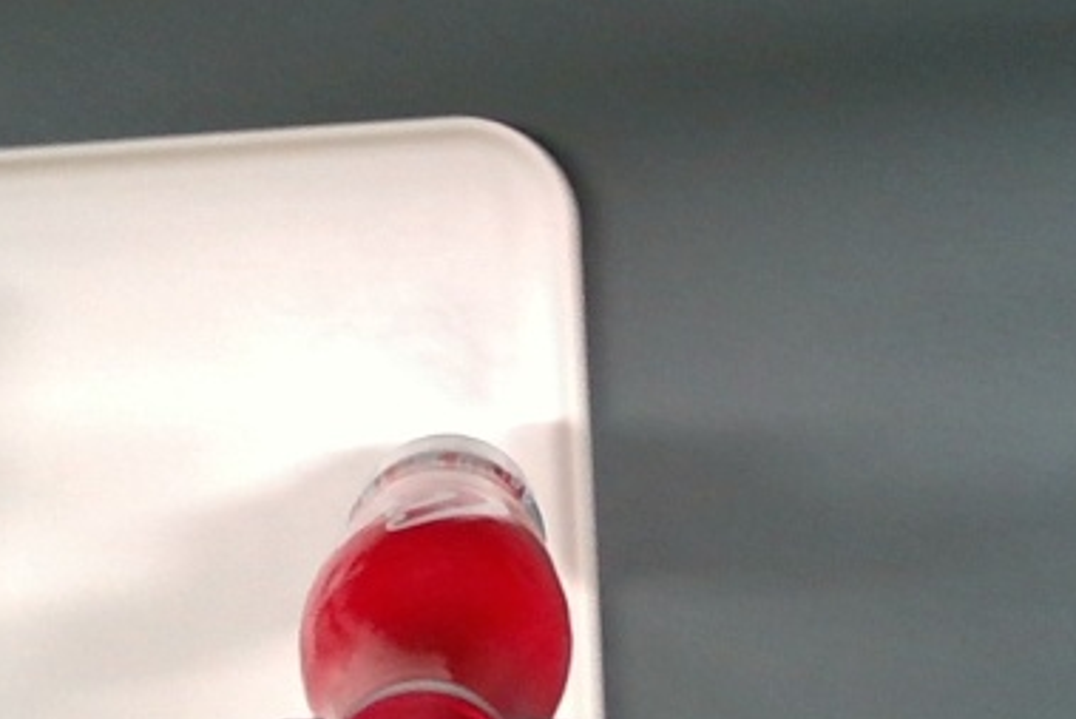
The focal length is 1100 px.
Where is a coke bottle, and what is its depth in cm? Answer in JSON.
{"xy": [438, 640], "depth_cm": 17.0}
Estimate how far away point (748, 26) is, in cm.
34.0
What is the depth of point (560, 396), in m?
0.352
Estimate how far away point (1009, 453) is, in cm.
35.5
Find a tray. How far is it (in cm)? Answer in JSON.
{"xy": [103, 385], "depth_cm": 35.6}
